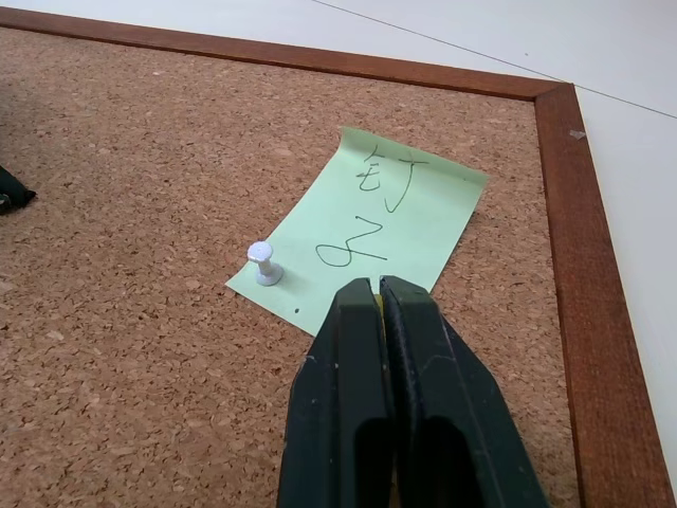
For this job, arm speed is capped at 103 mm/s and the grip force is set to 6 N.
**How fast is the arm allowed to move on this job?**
The arm is allowed to move at up to 103 mm/s.

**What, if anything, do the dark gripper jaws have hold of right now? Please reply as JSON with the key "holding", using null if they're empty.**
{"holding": null}

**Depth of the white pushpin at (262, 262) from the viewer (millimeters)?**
110 mm

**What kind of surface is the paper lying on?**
A cork board with a wooden frame

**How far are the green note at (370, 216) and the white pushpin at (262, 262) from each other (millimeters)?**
42 mm

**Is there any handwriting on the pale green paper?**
Yes, there are dark handwritten marks on the pale green paper.

